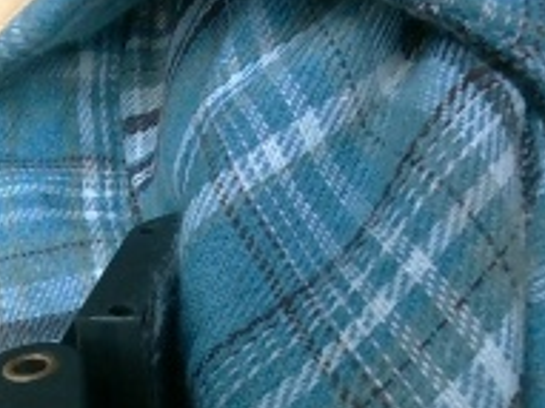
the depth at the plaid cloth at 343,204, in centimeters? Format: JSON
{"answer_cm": 8.2}
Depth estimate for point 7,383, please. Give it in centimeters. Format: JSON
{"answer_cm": 6.9}
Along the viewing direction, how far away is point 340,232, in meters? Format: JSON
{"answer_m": 0.080}
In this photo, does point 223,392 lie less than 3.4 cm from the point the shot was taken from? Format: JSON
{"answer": false}
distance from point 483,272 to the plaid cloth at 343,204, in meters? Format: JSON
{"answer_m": 0.020}
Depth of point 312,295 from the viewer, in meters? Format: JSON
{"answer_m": 0.077}
